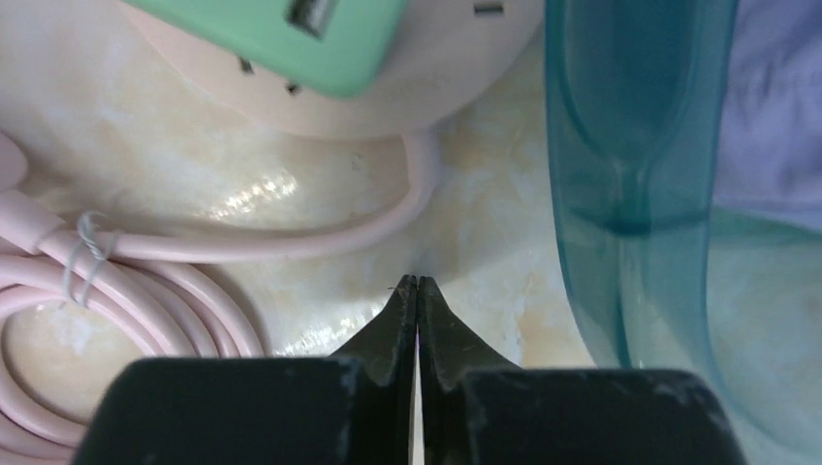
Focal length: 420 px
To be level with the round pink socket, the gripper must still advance 1.2 cm.
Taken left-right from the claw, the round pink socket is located 11.7 cm to the left.
